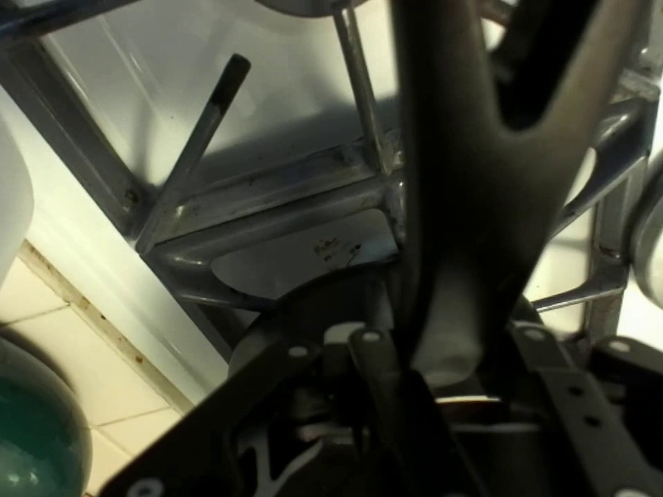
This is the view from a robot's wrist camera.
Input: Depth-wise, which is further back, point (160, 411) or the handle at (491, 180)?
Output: point (160, 411)
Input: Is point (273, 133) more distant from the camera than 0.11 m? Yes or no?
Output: yes
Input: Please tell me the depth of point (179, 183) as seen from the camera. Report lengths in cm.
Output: 21.7 cm
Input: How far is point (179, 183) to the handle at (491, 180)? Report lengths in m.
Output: 0.158 m
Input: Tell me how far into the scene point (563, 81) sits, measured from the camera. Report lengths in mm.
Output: 77 mm
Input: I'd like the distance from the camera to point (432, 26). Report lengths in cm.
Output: 7.3 cm
